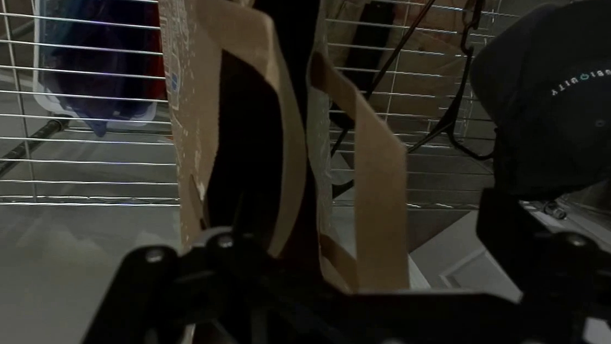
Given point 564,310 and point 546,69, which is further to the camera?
point 546,69

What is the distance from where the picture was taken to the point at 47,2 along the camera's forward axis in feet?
1.977

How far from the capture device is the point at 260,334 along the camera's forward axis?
0.099m

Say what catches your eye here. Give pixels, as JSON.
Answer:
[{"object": "dark cap", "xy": [564, 95]}]

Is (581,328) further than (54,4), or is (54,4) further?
(54,4)

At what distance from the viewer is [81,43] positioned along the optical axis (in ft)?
2.004

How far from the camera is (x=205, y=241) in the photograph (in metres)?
0.116

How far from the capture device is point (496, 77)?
1.674 feet

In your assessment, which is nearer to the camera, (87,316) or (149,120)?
(87,316)

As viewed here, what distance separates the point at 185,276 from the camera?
0.110m

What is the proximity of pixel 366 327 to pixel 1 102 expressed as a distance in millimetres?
1446

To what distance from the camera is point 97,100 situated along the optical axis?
64.8 cm

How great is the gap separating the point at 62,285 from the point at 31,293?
0.041 m

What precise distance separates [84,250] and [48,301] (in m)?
0.132

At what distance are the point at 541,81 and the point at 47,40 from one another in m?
0.696

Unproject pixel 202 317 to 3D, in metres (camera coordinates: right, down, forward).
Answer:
(-0.029, 0.041, 0.114)

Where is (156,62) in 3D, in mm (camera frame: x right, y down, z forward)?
(-244, -179, 648)

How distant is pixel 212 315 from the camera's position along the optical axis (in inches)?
4.60
